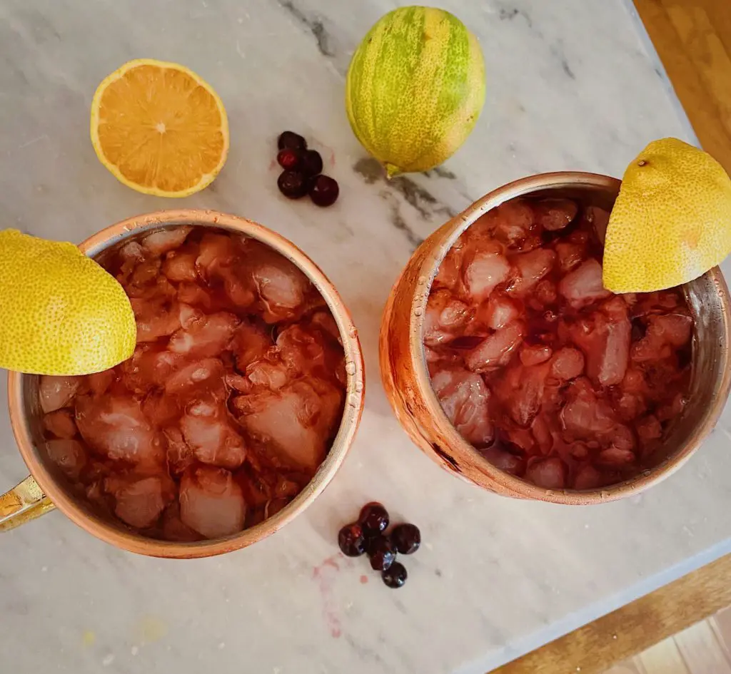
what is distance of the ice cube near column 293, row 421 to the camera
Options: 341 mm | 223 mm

341 mm

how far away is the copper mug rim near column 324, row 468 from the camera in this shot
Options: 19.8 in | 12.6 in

12.6 in

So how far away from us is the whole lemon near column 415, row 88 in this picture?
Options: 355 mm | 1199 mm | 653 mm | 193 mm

355 mm

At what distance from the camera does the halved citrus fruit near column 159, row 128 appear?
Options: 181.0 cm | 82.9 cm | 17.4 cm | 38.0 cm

38.0 cm

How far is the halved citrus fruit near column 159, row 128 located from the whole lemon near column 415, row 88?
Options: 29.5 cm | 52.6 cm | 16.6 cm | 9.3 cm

9.3 cm

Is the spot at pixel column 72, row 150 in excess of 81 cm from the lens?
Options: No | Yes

No

